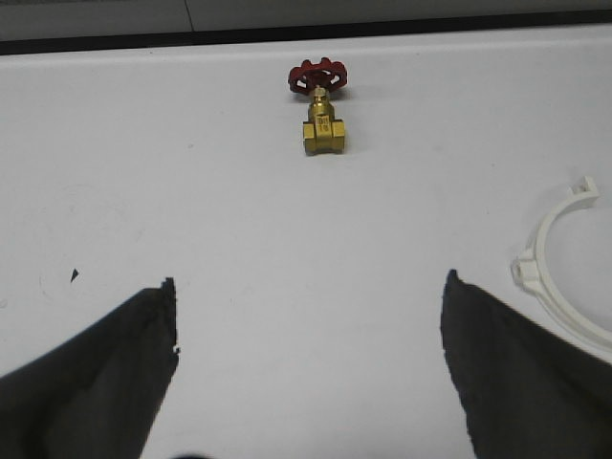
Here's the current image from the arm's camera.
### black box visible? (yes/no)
No

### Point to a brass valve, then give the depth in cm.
x=324, y=132, 39 cm

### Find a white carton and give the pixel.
I can't see the white carton here.

